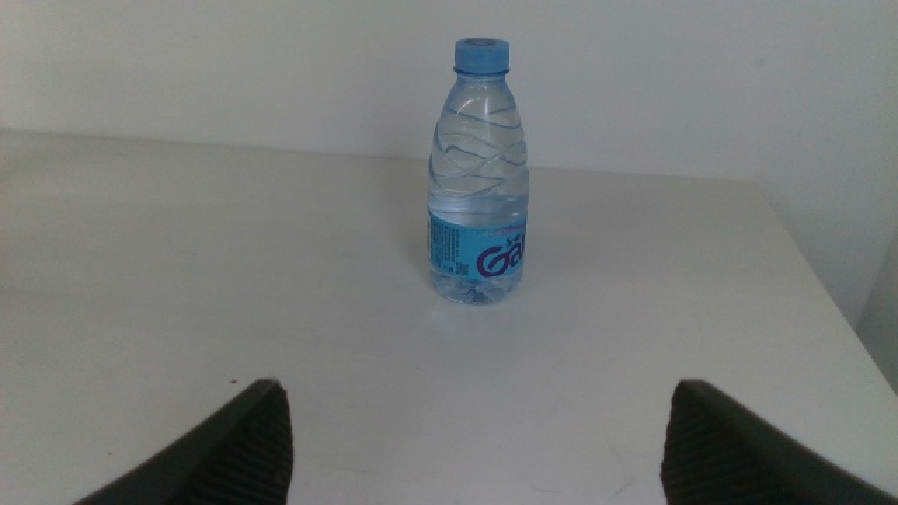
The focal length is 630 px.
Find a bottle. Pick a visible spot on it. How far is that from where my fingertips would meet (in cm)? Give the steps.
Where the fingertips would meet: at (484, 420), depth: about 11.9 cm
Bottle: at (479, 188), depth: about 38.1 cm
Ahead = object depth - fingertip depth = 38.1 - 11.9 = 26.2 cm
Right of the fingertips: about 1.1 cm
Down from the fingertips: about -6.9 cm
Straight-line distance = sqrt(ahead^2 + right^2 + down^2) = sqrt(26.2^2 + 1.1^2 + (-6.9)^2) = 27.1 cm
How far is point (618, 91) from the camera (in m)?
0.590
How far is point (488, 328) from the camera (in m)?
0.405
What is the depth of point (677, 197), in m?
0.580
